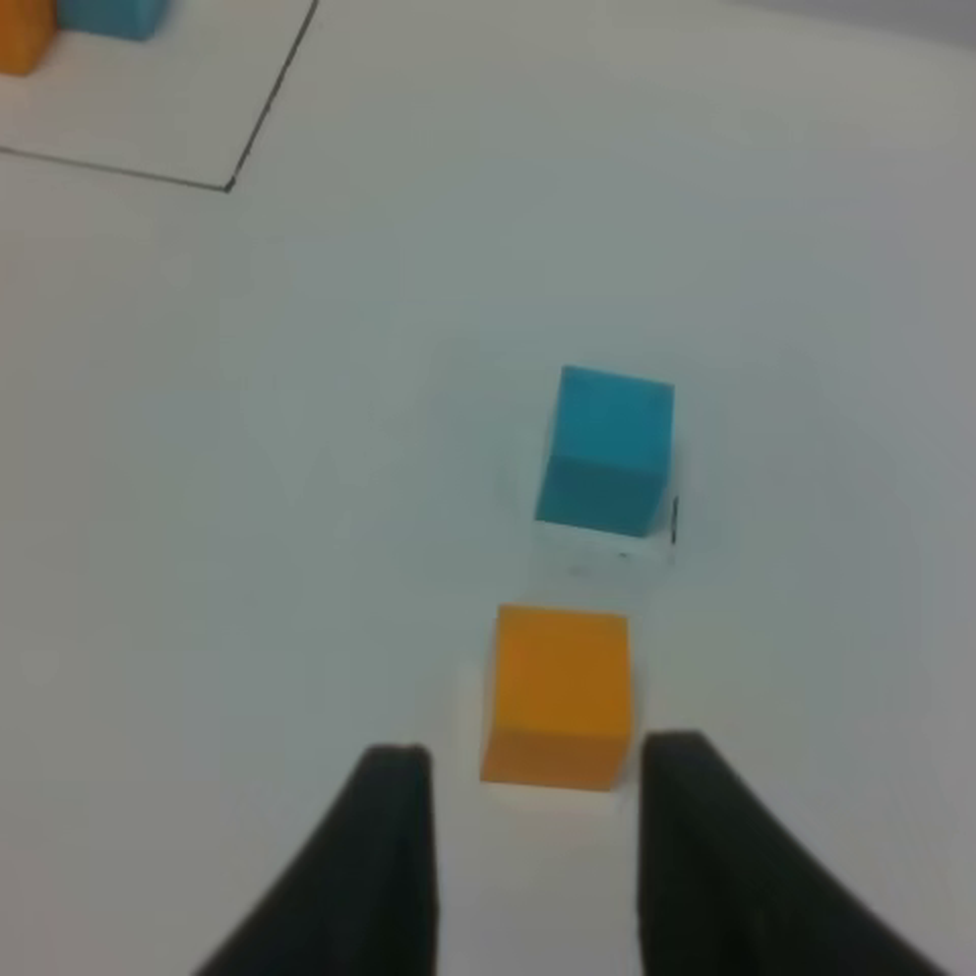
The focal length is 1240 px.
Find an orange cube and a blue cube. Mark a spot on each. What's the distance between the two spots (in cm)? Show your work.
Orange cube: at (558, 696), depth ≈ 35.0 cm
Blue cube: at (611, 452), depth ≈ 41.1 cm
Difference in the image plane ≈ 7.4 cm
Depth difference = 41.1 - 35.0 = 6.1 cm
Total distance = √(difference in the image plane² + depth difference²) = √(7.4² + 6.1²) = 9.6 cm
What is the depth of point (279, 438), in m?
0.450
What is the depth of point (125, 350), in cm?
46.7
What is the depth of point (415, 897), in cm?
9.9
